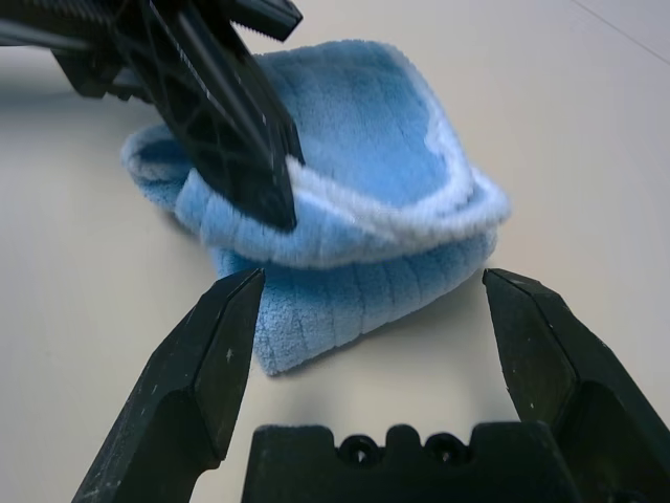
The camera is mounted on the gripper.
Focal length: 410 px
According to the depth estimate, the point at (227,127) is 12 centimetres from the camera.
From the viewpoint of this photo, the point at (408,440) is 6 centimetres away.
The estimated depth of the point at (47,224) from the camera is 19 centimetres.
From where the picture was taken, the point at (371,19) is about 32 centimetres away.
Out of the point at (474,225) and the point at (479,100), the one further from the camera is the point at (479,100).
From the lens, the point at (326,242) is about 13 centimetres away.
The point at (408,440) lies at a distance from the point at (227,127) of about 9 centimetres.
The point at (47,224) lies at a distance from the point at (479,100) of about 26 centimetres.
